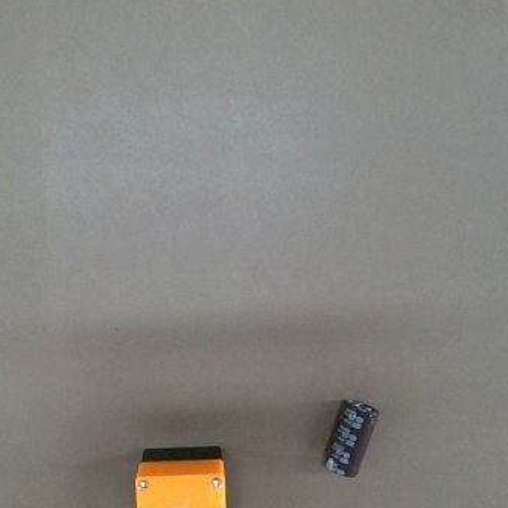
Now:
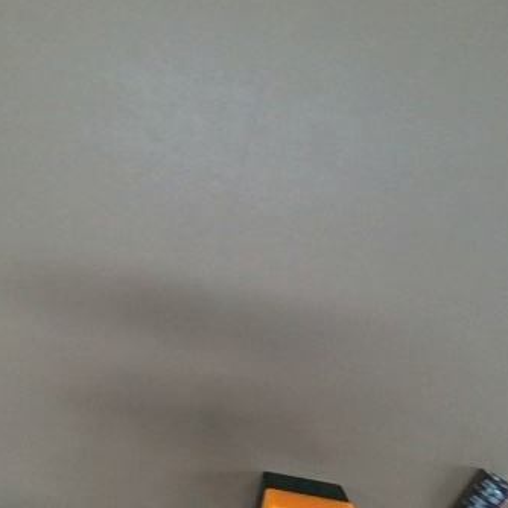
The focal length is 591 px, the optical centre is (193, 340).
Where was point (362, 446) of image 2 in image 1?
[226, 404]
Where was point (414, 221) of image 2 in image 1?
[208, 186]
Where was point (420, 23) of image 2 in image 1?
[159, 12]
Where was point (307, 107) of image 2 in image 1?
[82, 110]
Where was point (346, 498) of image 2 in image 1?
[219, 455]
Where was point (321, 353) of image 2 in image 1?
[162, 327]
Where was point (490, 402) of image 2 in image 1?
[332, 335]
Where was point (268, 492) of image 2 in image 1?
[141, 465]
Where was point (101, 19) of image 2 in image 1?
out of view
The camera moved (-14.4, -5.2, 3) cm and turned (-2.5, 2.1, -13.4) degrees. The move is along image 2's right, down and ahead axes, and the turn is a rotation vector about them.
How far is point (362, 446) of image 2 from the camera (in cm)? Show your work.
Same point in image 1: (226, 404)
Lens distortion: small
With the camera's turn undone = (226, 404) rotated by (2.5, -2.1, 13.4) degrees = (192, 382)
Parallax in x = 192 − 362 = -170 px
Pixels from centre = 192 − 193 = -1 px
Depth = (focal length × move right − pixels from centre × move ahead) / parallax = (591 × (-14.4) − (-1) × 3) / (-170) = (-8510.4 − (-3)) / (-170) = -8507.4 / (-170) = 50.0 cm
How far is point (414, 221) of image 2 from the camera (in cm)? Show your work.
Same point in image 1: (208, 186)
Lens distortion: small
With the camera's turn undone = (208, 186) rotated by (2.5, -2.1, 13.4) degrees = (225, 164)
Parallax in x = 225 − 414 = -189 px
Pixels from centre = 225 − 193 = 32 px
Depth = (focal length × move right − pixels from centre × move ahead) / parallax = (591 × (-14.4) − 32 × 3) / (-189) = (-8510.4 − 96) / (-189) = -8606.4 / (-189) = 45.5 cm
